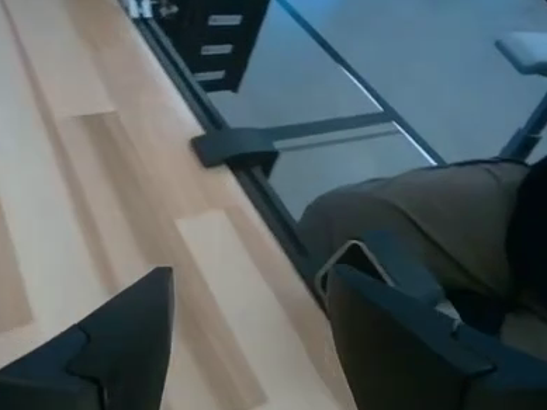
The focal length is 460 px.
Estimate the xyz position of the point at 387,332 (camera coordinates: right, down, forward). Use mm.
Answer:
(19, 22, 81)

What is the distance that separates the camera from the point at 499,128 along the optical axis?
231.8 centimetres

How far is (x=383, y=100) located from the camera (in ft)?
7.08

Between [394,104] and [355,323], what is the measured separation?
218.1 cm

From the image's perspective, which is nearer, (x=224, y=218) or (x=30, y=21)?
(x=224, y=218)

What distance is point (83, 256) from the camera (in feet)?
0.75

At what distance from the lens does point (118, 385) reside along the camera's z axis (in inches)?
2.39

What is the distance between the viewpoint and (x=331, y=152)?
1.79 metres

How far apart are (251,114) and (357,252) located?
1.61 m

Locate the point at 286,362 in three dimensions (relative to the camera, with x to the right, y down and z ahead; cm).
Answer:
(0.6, 7.9, 23.0)

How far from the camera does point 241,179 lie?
0.30 meters

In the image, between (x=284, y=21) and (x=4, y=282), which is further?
(x=284, y=21)

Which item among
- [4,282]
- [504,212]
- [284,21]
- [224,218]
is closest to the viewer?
[4,282]

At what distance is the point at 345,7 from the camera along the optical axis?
8.943ft

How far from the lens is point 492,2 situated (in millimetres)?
3543

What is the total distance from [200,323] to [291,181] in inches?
54.70

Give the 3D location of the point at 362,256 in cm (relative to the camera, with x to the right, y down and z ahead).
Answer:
(4.2, 2.5, 22.7)

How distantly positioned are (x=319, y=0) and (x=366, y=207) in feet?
7.55

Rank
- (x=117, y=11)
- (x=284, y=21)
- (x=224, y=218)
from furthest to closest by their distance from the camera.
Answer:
1. (x=284, y=21)
2. (x=117, y=11)
3. (x=224, y=218)

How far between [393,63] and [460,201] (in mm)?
1864

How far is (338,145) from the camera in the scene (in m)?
1.83

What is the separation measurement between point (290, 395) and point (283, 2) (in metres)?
2.63

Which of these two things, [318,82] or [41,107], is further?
[318,82]
